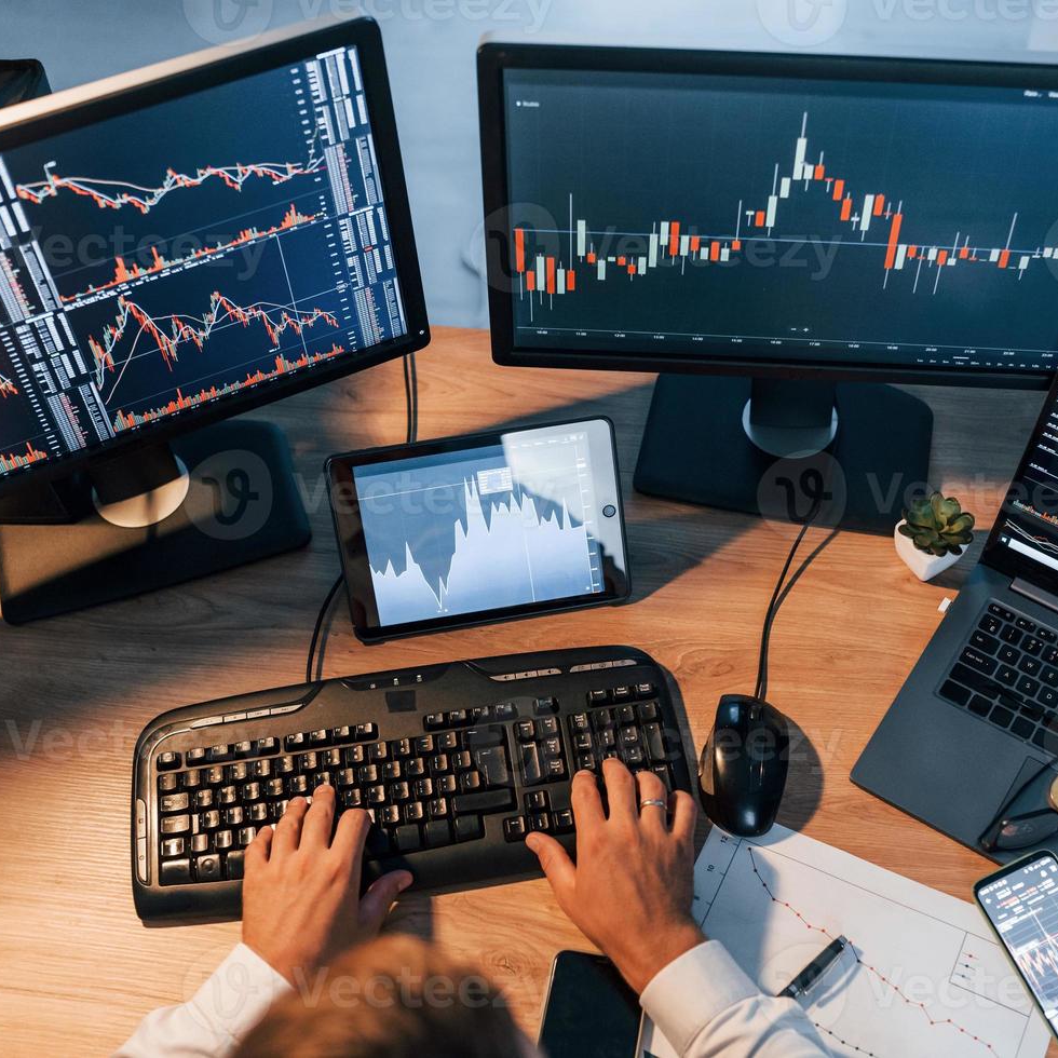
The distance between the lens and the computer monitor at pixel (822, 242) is 1.17 meters.
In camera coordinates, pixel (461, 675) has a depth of 1.21 meters.
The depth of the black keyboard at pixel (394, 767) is 1.16 meters.
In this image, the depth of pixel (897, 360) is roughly 1.24 meters.
